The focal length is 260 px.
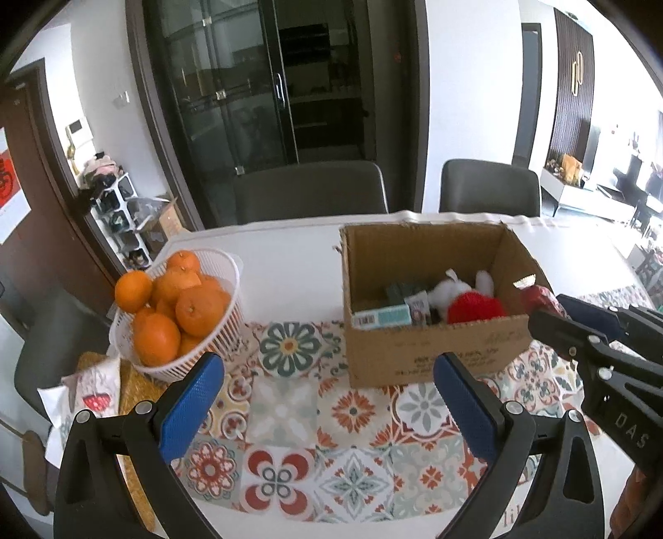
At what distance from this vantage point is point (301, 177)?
1.874 ft

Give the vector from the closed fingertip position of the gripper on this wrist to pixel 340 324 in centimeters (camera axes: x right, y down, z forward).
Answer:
(1.9, 3.1, 26.2)

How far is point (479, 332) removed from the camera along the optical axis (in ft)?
0.678

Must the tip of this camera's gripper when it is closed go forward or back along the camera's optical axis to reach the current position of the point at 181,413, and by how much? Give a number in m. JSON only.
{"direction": "back", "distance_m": 0.061}

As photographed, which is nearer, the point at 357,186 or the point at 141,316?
the point at 141,316

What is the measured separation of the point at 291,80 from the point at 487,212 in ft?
10.228

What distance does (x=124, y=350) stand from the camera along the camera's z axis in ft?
1.047

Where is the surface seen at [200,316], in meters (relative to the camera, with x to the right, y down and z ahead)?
(-0.163, 0.044, 0.294)

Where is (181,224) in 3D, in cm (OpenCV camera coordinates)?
(-102.7, -40.4, 153.9)

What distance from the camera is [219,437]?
27.8cm

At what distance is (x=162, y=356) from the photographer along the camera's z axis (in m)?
0.270

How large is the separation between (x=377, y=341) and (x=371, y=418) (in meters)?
0.139

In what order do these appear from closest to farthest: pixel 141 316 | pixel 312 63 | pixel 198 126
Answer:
1. pixel 141 316
2. pixel 198 126
3. pixel 312 63

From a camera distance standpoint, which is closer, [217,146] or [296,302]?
[296,302]

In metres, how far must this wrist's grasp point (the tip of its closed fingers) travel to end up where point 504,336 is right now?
0.204

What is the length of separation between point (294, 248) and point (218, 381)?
0.445m

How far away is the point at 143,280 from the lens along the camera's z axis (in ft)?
1.202

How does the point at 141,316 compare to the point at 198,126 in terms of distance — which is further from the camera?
the point at 198,126

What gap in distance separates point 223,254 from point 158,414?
0.395 m

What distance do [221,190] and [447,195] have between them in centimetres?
143.7

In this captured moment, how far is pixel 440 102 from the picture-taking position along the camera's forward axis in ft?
3.226

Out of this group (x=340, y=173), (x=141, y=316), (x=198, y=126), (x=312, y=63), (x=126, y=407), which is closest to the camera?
(x=126, y=407)

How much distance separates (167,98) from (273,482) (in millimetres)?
1774

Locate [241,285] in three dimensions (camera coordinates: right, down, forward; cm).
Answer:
(-16.8, 0.7, 47.3)

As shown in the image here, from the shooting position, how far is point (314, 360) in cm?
35.4

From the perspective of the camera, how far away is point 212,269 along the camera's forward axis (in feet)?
1.466

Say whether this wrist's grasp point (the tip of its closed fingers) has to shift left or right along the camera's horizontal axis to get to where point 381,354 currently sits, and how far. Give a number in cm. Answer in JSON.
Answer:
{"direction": "right", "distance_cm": 5.2}
